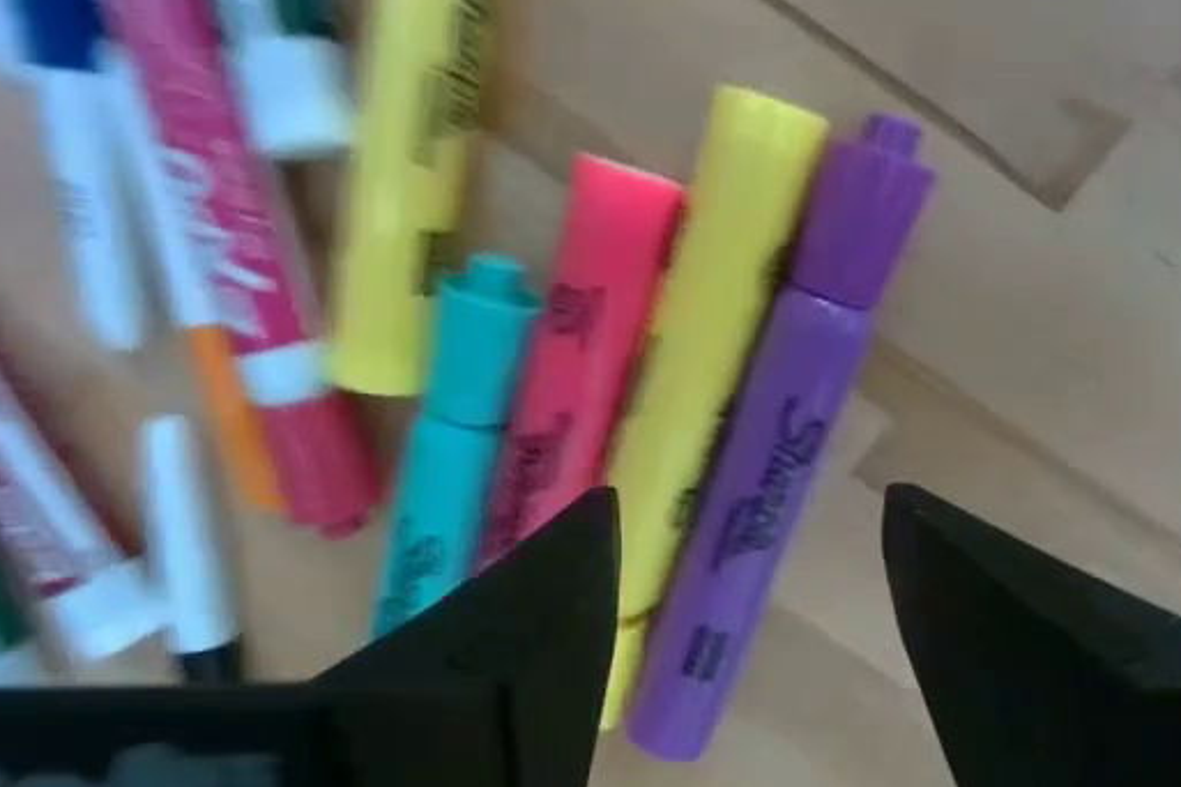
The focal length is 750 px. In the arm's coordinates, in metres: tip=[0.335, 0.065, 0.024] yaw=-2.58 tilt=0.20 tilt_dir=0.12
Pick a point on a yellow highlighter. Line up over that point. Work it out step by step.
Yellow highlighter: at (712, 334)
Going straight down, the gripper lands at: (776, 479)
Offset right in the picture ~ -0.011 m
Offset up in the picture ~ 0.025 m
Picture right, in the arm's axes = (cos(yaw), sin(yaw)) = (cos(-2.58), sin(-2.58)) = (-0.846, -0.533)
Picture up, in the arm's axes = (-sin(yaw), cos(yaw)) = (0.533, -0.846)
Move = offset right * picture right + offset up * picture up = -0.011 * (-0.846, -0.533) + 0.025 * (0.533, -0.846) = (0.023, -0.015) m
New position = tip + move = (0.335, 0.065) + (0.023, -0.015) = (0.358, 0.050) m
Distance to move = sqrt(0.023**2 + (-0.015)**2) = 0.027 m
Lined up before the move (within 0.02 m)? 0.027 >= 0.02, so no
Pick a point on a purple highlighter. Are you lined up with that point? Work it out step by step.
Purple highlighter: at (767, 426)
Going straight down, the gripper lands at: (776, 479)
Offset right in the picture ~ -0.002 m
Offset up in the picture ~ 0.010 m
Picture right, in the arm's axes = (cos(yaw), sin(yaw)) = (cos(-2.58), sin(-2.58)) = (-0.846, -0.533)
Picture up, in the arm's axes = (-sin(yaw), cos(yaw)) = (0.533, -0.846)
Move = offset right * picture right + offset up * picture up = -0.002 * (-0.846, -0.533) + 0.010 * (0.533, -0.846) = (0.007, -0.007) m
New position = tip + move = (0.335, 0.065) + (0.007, -0.007) = (0.342, 0.058) m
Distance to move = sqrt(0.007**2 + (-0.007)**2) = 0.010 m
Lined up (within 0.02 m)? 0.010 < 0.02, so yes
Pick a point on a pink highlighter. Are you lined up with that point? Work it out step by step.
Pink highlighter: at (576, 334)
Going straight down, the gripper lands at: (776, 479)
Offset right in the picture ~ -0.034 m
Offset up in the picture ~ 0.024 m
Picture right, in the arm's axes = (cos(yaw), sin(yaw)) = (cos(-2.58), sin(-2.58)) = (-0.846, -0.533)
Picture up, in the arm's axes = (-sin(yaw), cos(yaw)) = (0.533, -0.846)
Move = offset right * picture right + offset up * picture up = -0.034 * (-0.846, -0.533) + 0.024 * (0.533, -0.846) = (0.042, -0.002) m
New position = tip + move = (0.335, 0.065) + (0.042, -0.002) = (0.377, 0.063) m
Distance to move = sqrt(0.042**2 + (-0.002)**2) = 0.042 m
Lined up (within 0.02 m)? 0.042 >= 0.02, so no
